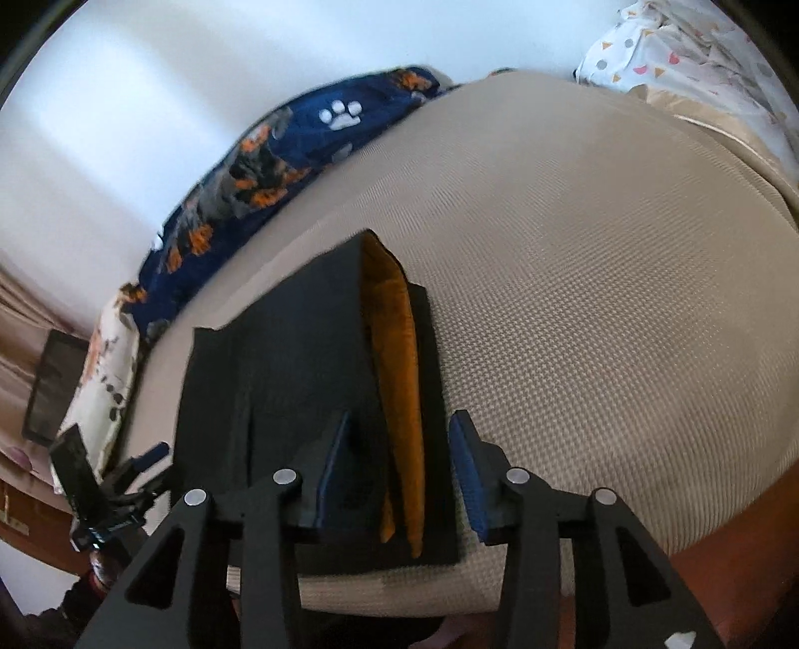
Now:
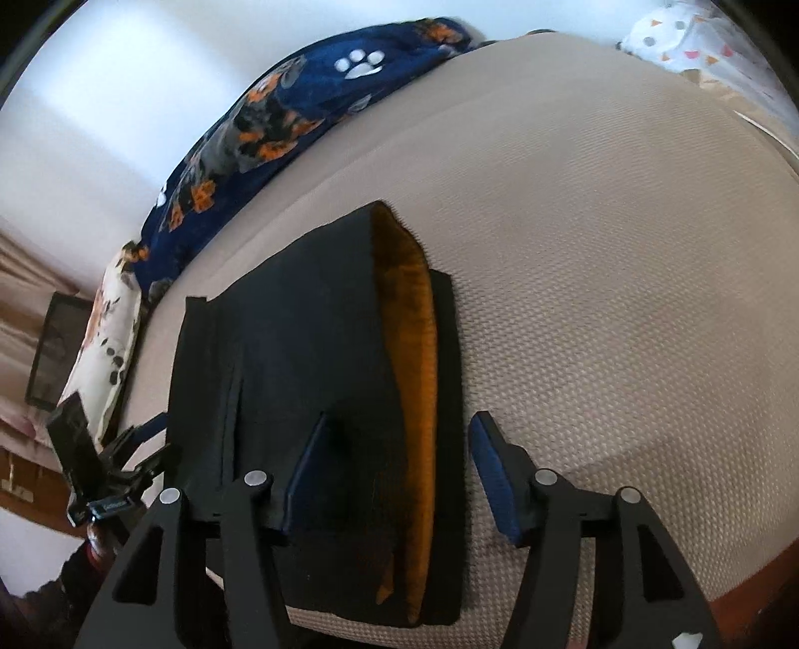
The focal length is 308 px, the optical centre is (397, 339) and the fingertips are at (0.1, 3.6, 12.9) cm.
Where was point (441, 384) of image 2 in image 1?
[422, 381]
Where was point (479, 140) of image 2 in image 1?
[447, 178]
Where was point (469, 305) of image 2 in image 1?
[443, 313]
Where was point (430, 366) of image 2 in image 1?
[412, 364]
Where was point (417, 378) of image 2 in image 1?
[403, 375]
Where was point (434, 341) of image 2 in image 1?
[414, 343]
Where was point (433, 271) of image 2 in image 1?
[411, 284]
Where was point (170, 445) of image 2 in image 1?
[174, 465]
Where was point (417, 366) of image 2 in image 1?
[402, 364]
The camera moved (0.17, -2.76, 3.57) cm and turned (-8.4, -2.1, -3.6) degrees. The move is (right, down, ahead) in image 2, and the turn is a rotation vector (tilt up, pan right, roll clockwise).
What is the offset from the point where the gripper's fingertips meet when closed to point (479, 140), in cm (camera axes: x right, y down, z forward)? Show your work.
In image 1: (447, 178)
Lens distortion: too large to triangulate
Estimated depth ≈ 19.5 cm
Right of the camera ≈ 6.3 cm
Down from the camera ≈ -15.3 cm
From the fingertips = (right, down, depth) - fingertips = (6.3, -15.3, 19.5) - (0.1, 3.6, 12.9) = (6.2, -18.9, 6.6) cm
Would the fingertips close on that exact spot? no
